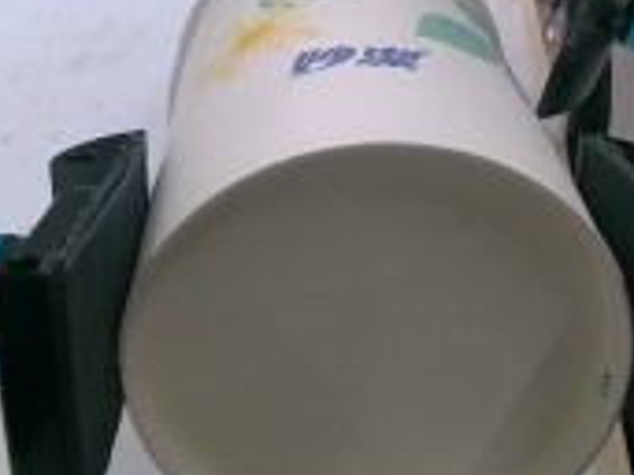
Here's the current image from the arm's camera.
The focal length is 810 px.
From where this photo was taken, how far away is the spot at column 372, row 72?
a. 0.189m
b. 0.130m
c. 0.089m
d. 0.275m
c.
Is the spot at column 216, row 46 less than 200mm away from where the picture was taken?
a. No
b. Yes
b.
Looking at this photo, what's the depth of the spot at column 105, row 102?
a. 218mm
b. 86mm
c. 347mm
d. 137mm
c.
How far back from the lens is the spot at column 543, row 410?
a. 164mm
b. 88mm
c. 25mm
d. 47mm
b.
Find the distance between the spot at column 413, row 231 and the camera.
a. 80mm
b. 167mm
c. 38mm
a.
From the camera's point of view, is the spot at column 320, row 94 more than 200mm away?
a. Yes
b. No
b.
